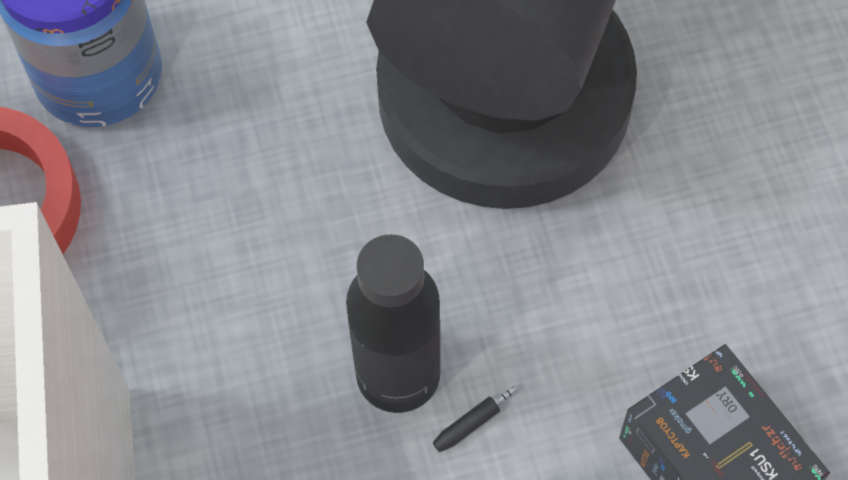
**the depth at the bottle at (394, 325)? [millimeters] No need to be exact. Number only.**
776

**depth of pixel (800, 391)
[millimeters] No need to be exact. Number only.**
876

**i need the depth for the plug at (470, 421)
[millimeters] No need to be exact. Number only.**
861

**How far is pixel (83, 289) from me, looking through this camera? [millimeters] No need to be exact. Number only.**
904

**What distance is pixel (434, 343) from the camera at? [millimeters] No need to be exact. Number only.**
815

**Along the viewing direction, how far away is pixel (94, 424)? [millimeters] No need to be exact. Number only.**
755

